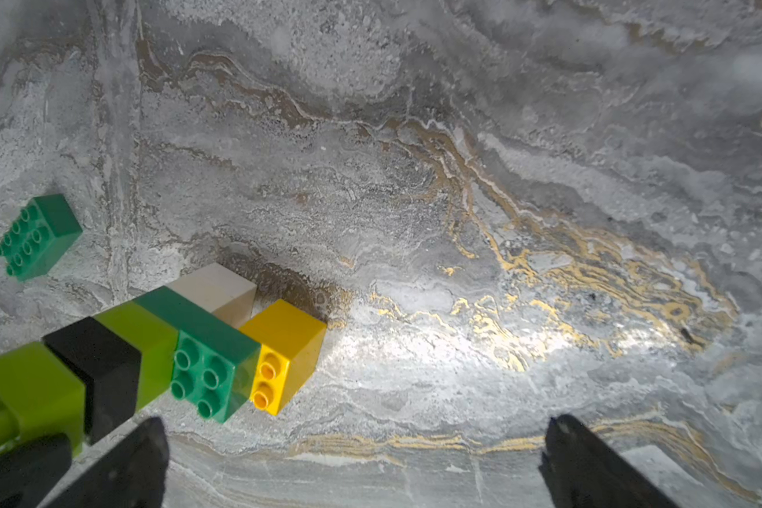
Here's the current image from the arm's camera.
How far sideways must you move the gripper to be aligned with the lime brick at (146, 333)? Probably 99 millimeters to the left.
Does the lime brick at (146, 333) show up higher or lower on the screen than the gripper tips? The lime brick at (146, 333) is higher in the photo.
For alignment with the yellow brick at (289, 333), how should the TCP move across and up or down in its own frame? The gripper should go 40 millimeters to the left and 52 millimeters down.
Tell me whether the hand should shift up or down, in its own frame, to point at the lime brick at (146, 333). For pointing at the lime brick at (146, 333), the required vertical shift in gripper coordinates is down.
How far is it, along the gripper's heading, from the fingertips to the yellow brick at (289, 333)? Roughly 93 millimeters ahead of the tips.
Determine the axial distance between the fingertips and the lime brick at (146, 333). Close to 72 millimeters.
